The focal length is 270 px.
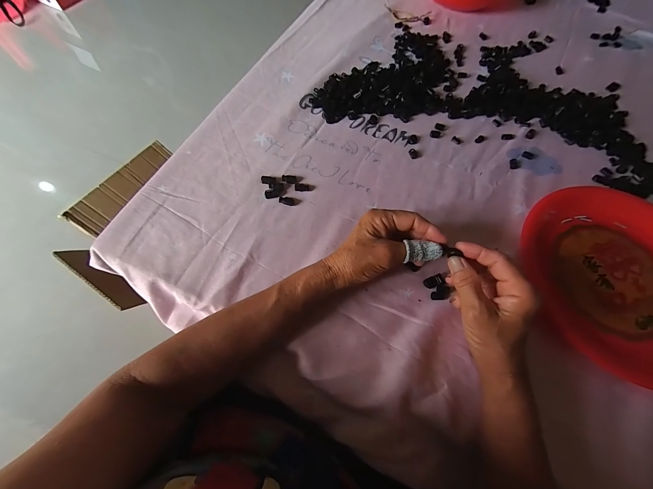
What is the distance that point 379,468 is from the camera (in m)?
0.286

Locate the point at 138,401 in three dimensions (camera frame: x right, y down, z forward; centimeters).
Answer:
(-15.5, 13.0, 22.7)

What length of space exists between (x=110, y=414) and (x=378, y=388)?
237 millimetres

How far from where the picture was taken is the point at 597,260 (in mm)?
373

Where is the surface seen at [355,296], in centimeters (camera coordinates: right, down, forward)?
(3.6, 6.5, 34.0)

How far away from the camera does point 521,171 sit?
43.3cm

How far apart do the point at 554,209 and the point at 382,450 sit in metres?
0.385

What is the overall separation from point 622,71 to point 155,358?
91.5 cm

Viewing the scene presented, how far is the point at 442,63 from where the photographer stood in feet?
1.735

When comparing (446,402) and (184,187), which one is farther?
(184,187)

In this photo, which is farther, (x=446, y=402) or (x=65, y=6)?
(x=65, y=6)

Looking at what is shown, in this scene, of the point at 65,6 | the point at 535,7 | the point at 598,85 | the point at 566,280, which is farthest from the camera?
the point at 65,6

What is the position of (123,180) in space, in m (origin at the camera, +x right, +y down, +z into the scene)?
(-0.519, -0.163, 0.701)

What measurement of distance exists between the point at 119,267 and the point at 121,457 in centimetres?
22.2

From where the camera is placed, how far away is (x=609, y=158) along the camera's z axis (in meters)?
0.453

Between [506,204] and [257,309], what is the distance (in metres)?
0.380

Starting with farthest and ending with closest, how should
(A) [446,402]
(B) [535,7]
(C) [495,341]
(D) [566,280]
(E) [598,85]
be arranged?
(B) [535,7] > (E) [598,85] > (D) [566,280] > (A) [446,402] > (C) [495,341]

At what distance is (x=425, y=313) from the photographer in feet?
1.097

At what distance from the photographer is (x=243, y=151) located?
1.397 feet

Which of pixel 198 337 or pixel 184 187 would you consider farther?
pixel 184 187

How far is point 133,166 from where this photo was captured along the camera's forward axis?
0.709 meters

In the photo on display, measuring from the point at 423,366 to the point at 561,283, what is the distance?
0.712 feet

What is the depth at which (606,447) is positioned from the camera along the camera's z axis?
283 mm
